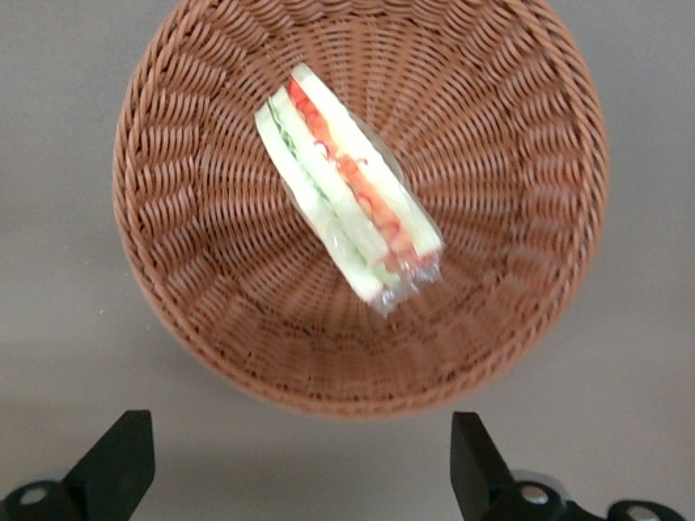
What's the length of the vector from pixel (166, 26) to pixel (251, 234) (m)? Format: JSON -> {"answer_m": 0.137}
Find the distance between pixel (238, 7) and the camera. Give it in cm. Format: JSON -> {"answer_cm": 28.6}
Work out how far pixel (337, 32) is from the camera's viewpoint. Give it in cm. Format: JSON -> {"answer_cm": 31.8}
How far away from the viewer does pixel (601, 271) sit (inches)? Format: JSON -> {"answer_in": 14.6}
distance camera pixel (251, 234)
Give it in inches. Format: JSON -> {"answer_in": 13.8}
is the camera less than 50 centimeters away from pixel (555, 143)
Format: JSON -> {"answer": true}
